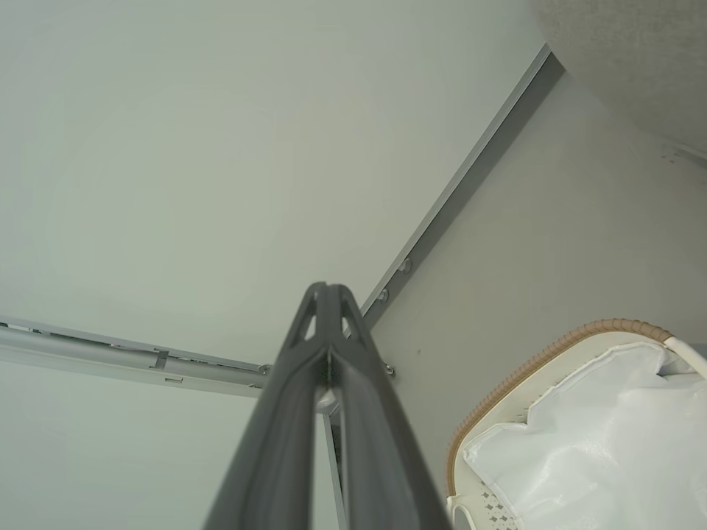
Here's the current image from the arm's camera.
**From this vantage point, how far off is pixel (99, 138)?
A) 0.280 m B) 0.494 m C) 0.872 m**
B

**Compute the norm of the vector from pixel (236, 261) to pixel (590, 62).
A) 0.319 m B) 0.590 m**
B

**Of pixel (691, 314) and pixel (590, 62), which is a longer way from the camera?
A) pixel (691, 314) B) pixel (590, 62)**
A

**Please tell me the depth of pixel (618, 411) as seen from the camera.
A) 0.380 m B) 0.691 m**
A

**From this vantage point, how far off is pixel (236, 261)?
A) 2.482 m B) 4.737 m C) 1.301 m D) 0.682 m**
D

